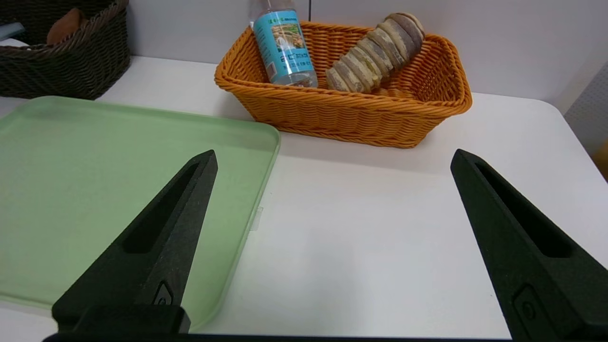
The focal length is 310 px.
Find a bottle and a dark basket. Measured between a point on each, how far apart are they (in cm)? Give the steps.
Bottle: at (273, 17), depth ~ 39.7 cm
Dark basket: at (72, 69), depth ~ 41.0 cm
Difference across the image ~ 27.7 cm
Depth difference = 41.0 - 39.7 = 1.3 cm
Straight-line distance = sqrt(difference across the image**2 + depth difference**2) = sqrt(27.7**2 + 1.3**2) = 27.7 cm
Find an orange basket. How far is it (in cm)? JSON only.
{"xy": [385, 118], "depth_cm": 34.9}
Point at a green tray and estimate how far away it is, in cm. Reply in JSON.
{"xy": [93, 155], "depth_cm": 38.4}
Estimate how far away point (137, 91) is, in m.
0.489
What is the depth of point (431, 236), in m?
0.318
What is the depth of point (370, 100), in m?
0.322
